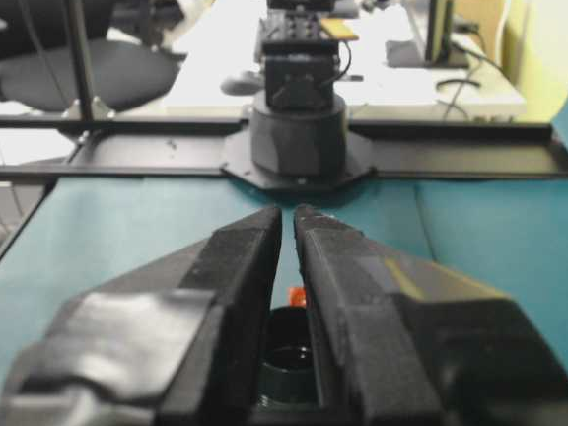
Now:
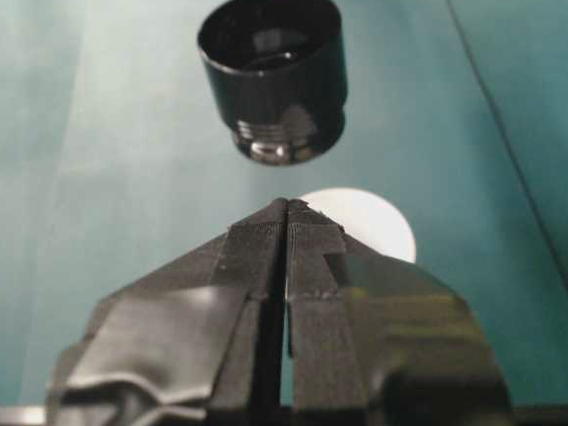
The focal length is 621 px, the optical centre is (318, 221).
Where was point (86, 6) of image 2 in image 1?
[120, 236]
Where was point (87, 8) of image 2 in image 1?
[121, 237]
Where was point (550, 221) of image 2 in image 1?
out of view
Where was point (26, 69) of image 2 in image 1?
[52, 281]
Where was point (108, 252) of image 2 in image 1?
out of view
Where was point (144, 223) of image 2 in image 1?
out of view
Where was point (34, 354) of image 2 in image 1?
out of view
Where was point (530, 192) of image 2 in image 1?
out of view
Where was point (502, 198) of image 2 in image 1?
out of view
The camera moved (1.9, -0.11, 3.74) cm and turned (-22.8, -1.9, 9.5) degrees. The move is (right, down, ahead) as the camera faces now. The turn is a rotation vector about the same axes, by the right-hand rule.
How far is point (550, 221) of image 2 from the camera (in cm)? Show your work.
In image 1: out of view, so can't triangulate
Depth by eye ≈ 39.9 cm
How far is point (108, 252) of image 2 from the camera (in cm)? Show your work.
In image 1: out of view, so can't triangulate
Depth by eye ≈ 42.5 cm
